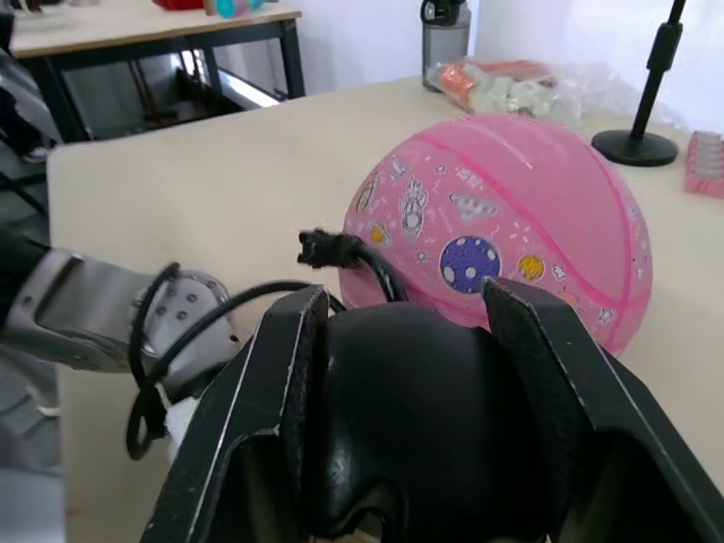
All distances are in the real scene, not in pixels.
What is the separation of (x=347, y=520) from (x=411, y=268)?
0.526ft

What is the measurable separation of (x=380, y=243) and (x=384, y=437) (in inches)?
6.56

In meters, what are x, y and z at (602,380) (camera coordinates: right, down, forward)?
(0.033, 0.016, 0.061)

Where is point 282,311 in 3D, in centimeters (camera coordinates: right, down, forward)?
(-1.4, 0.8, 7.8)

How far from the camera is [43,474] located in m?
0.404

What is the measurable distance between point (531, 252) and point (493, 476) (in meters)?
0.150

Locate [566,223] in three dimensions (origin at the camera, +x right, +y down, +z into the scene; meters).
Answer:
(0.093, -0.020, 0.201)

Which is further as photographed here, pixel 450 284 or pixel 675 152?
pixel 675 152

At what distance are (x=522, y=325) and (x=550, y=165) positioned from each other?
0.161 metres

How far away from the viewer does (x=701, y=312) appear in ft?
1.120

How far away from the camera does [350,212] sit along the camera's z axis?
0.842 ft

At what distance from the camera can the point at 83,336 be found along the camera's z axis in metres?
0.239

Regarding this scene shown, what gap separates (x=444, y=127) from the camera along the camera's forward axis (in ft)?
0.792

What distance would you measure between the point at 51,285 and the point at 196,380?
0.336 ft

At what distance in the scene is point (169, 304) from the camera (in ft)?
0.817

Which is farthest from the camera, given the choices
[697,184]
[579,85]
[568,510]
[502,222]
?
[579,85]

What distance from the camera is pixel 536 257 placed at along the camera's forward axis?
0.197 metres

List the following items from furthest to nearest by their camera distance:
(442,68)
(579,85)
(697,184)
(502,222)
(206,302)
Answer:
(442,68) → (579,85) → (697,184) → (206,302) → (502,222)

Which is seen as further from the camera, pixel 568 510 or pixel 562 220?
pixel 562 220

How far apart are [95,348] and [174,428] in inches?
3.06

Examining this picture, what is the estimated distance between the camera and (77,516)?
24.4cm

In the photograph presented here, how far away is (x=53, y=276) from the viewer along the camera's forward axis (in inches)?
9.55

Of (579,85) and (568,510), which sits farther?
(579,85)
